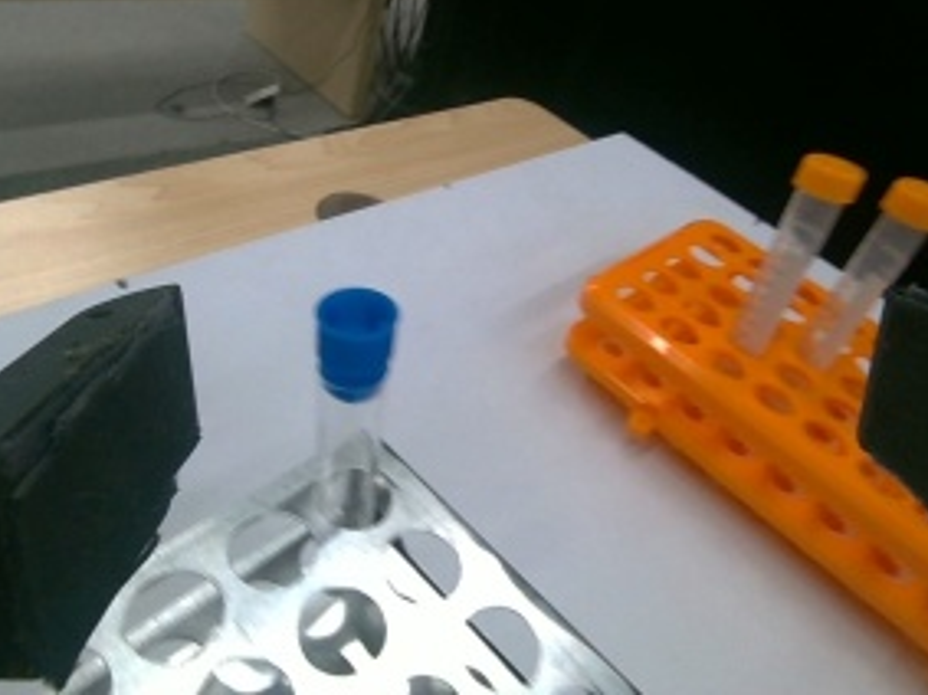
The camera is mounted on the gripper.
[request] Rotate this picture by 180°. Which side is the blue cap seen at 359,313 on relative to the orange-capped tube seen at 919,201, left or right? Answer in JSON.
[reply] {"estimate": "right"}
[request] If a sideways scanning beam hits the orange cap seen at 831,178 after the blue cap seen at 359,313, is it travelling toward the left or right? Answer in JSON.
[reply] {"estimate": "right"}
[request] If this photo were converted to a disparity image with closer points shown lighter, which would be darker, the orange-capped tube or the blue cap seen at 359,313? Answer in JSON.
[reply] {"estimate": "the orange-capped tube"}
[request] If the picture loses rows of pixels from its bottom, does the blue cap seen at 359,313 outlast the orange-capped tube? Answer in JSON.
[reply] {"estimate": "no"}
